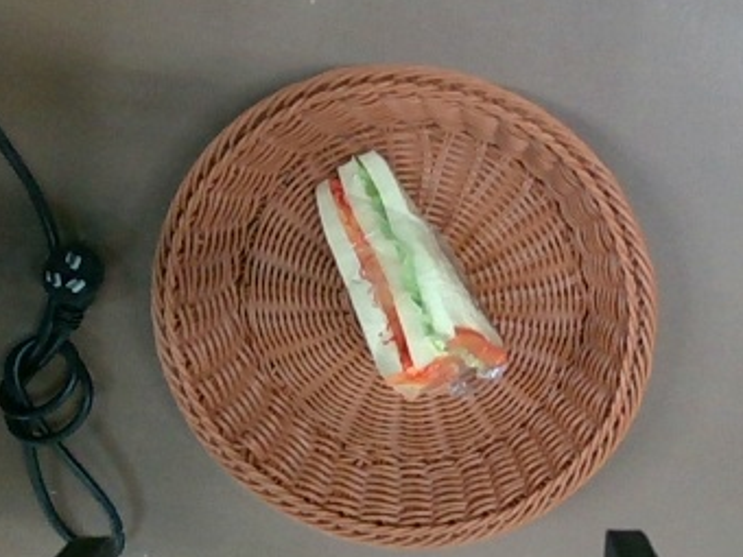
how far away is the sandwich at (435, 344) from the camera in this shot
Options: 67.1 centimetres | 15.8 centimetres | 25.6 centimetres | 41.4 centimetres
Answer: 41.4 centimetres
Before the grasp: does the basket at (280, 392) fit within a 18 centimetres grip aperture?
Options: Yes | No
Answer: No
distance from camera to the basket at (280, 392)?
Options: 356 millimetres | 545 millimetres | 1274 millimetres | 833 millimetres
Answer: 545 millimetres
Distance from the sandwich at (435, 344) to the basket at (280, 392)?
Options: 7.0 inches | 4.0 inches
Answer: 7.0 inches
